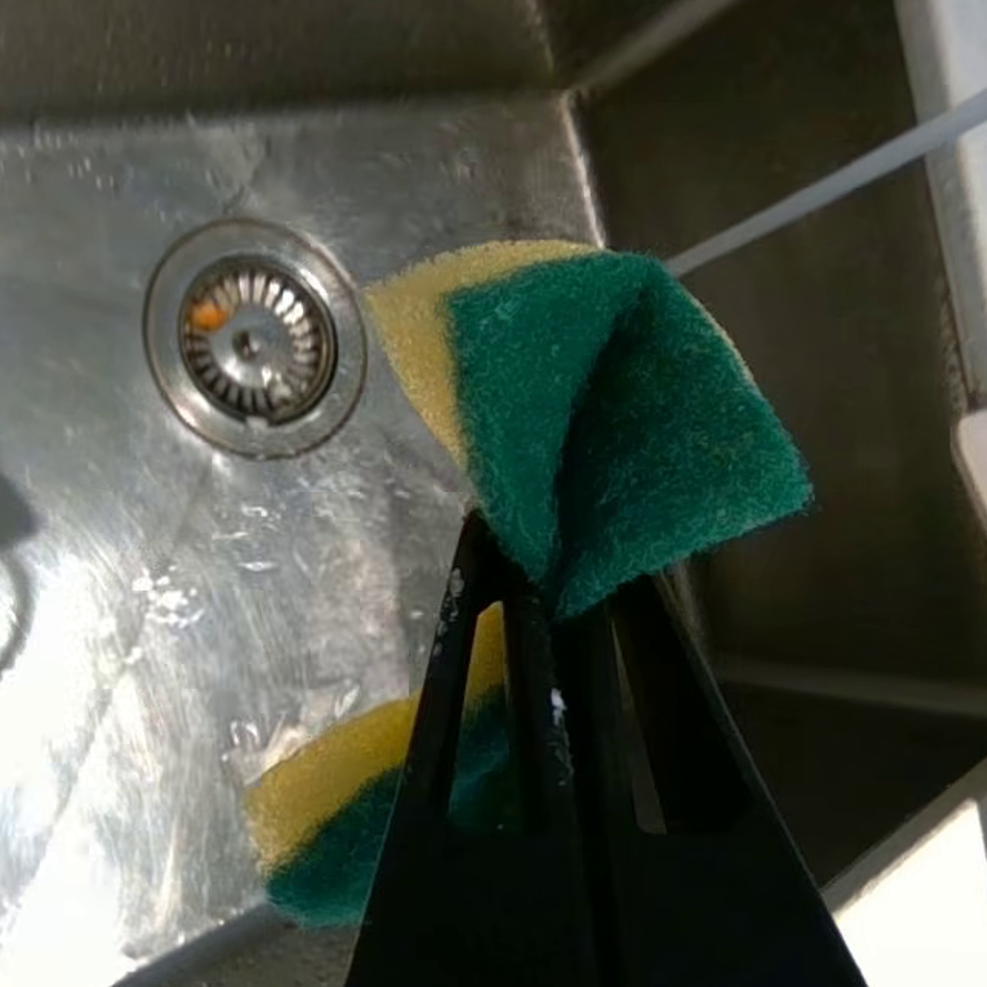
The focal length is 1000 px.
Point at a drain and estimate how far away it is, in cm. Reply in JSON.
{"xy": [249, 305], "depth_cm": 50.0}
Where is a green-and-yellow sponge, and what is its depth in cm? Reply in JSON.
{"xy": [571, 371], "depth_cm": 11.6}
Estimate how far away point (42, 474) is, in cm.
44.1
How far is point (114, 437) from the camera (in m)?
0.461
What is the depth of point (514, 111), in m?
0.588
